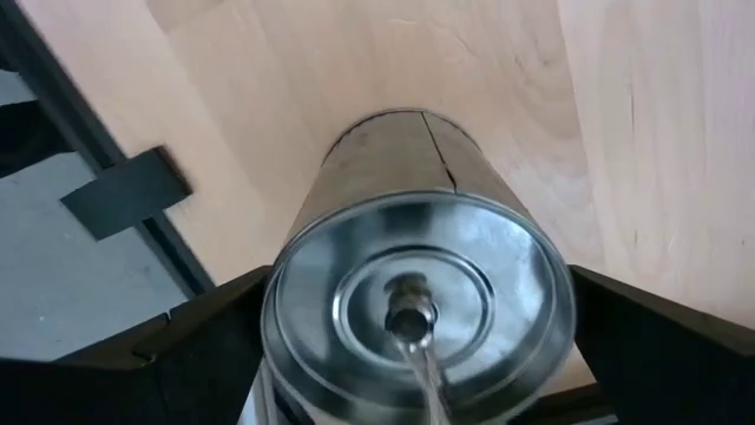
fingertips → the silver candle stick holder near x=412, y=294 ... 2 centimeters
